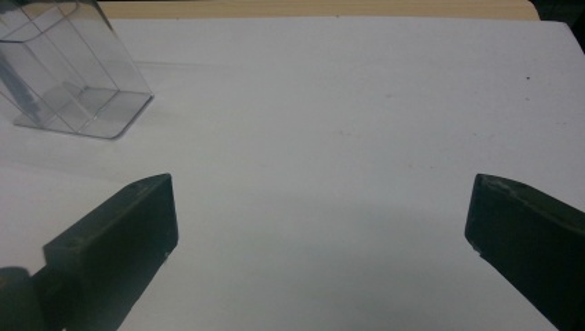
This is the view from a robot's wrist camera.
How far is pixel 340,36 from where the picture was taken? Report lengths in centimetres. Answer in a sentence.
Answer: In camera coordinates, pixel 340,36 has a depth of 28.9 cm.
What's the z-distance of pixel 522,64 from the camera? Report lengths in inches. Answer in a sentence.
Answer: The camera sees pixel 522,64 at a depth of 9.0 in.
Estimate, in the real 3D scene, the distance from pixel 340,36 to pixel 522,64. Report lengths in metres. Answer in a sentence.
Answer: The straight-line distance between pixel 340,36 and pixel 522,64 is 0.151 m.
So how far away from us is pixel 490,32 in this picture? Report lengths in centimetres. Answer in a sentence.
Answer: Pixel 490,32 appears at a camera distance of 26.1 cm.
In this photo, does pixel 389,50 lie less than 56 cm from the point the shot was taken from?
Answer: yes
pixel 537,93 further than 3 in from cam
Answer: yes
